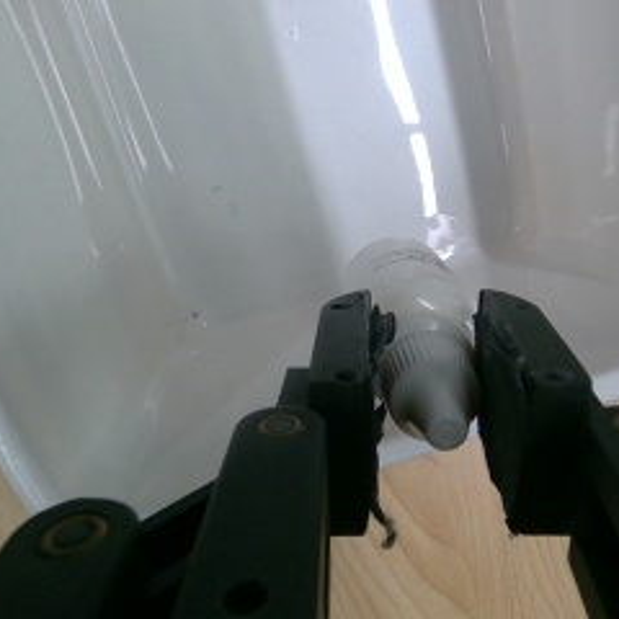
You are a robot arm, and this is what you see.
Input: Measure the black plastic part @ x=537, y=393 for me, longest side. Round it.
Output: 4 centimetres.
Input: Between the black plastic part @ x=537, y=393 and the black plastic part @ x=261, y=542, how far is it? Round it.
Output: 5 centimetres.
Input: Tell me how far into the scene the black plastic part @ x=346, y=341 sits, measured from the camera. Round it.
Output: 11 centimetres.
